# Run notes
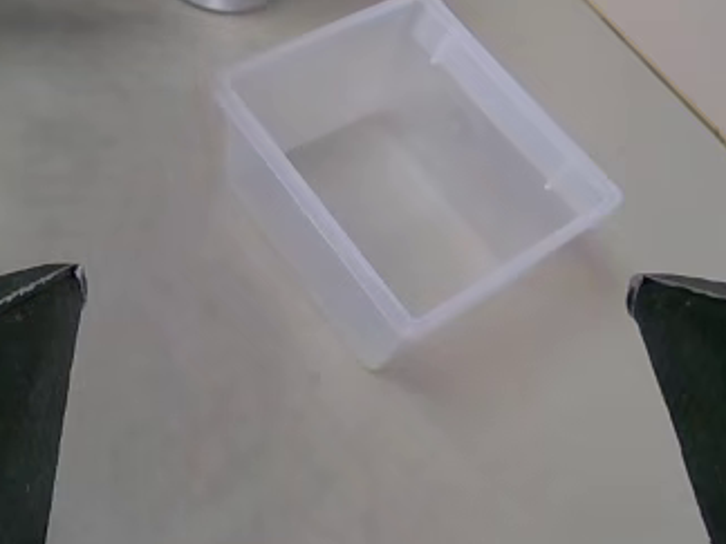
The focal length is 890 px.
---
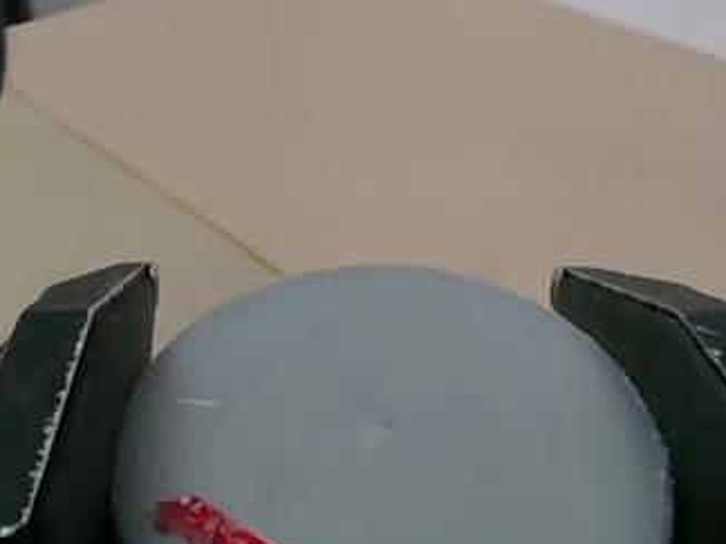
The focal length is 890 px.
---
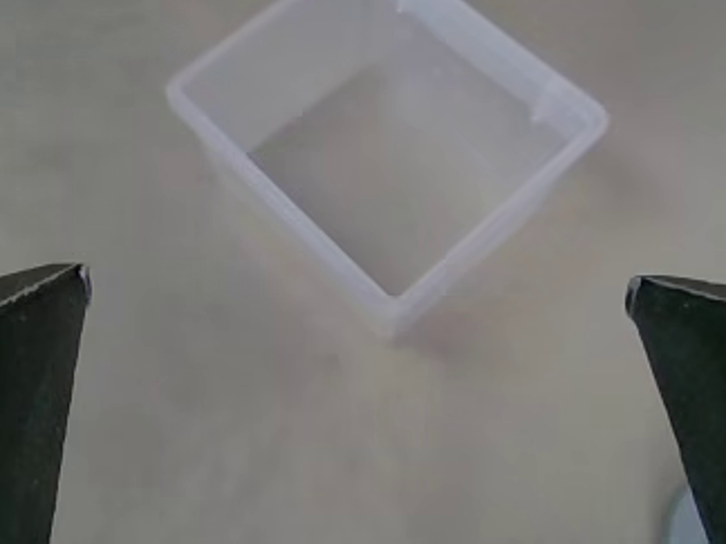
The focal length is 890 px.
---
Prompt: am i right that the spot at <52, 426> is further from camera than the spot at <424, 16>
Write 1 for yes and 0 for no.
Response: 0

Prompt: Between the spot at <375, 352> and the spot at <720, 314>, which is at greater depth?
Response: The spot at <375, 352>

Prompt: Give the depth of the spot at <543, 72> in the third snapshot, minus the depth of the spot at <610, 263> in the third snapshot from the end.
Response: -39 mm

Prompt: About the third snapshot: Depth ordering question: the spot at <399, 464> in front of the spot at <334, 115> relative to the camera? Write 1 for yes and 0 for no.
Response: 1

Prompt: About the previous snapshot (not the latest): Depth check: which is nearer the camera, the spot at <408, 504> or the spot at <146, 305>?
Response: The spot at <408, 504>

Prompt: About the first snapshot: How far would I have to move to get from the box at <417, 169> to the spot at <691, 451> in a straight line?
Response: ~199 mm

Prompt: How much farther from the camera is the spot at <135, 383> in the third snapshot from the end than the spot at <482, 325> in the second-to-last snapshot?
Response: 140 mm

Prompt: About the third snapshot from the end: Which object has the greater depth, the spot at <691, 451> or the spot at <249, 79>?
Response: The spot at <249, 79>

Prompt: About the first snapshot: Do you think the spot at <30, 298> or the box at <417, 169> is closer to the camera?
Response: The spot at <30, 298>

